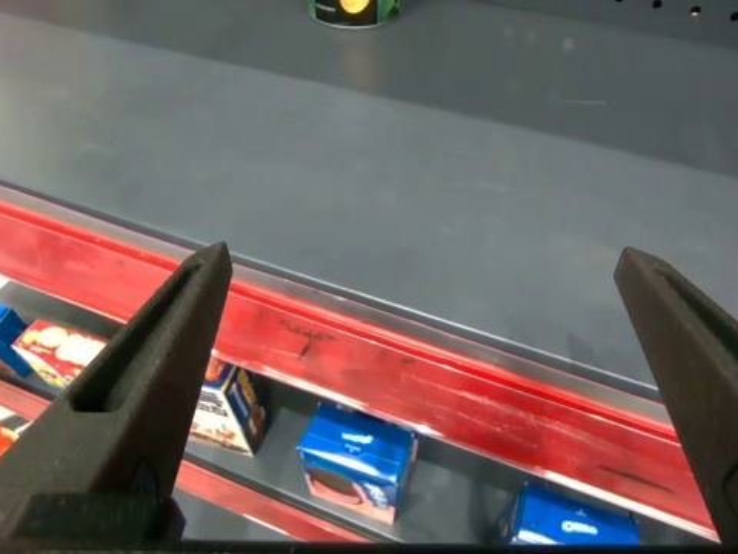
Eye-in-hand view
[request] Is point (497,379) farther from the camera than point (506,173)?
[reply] No.
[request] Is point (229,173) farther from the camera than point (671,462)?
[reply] Yes.
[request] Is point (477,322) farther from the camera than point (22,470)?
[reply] Yes.
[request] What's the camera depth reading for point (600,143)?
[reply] Approx. 24.2cm.
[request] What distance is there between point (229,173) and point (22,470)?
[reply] Approx. 18.1cm.
